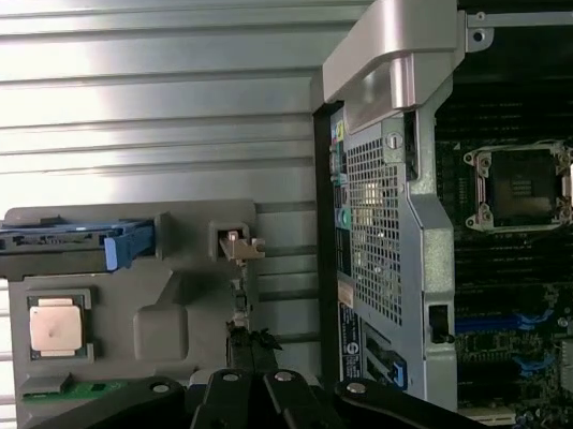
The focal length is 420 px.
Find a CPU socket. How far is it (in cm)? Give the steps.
Pixel: (523, 180)
Edges: (518, 146), (521, 230)
Size in the image = sqrt((521 - 518)^2 + (230 - 146)^2) = 84 px
Physical size: about 7.3 cm
Distance from the camera = focal length * physical size / size in the image = 420 * 7.3 / 84 = 36.5 cm
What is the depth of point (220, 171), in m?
0.375
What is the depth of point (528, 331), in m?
0.368
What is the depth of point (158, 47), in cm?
36.7
